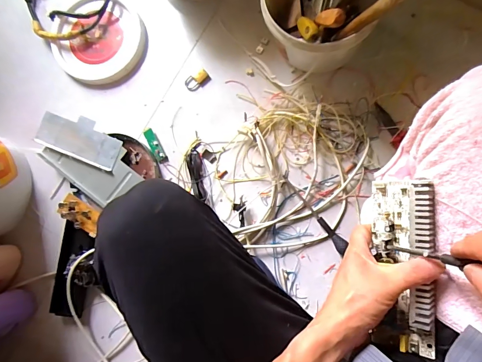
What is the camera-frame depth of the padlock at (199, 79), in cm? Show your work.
Opposite edges: (186, 87), (208, 73)
Physical size across the line of sight ≈ 6.2 cm
Size in pixels = √((208 − 186)² + (87 − 73)²) = 26 px
Focal length ≈ 330 px
Depth = focal length × physical size / size in pixels = 330 × 6.2 / 26 = 78.7 cm
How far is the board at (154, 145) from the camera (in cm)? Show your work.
Opposite edges: (146, 129), (163, 163)
Physical size across the line of sight ≈ 9.0 cm
Size in pixels = √((163 − 146)² + (163 − 129)²) = 38 px
Depth = focal length × physical size / size in pixels = 330 × 9.0 / 38 = 78.2 cm
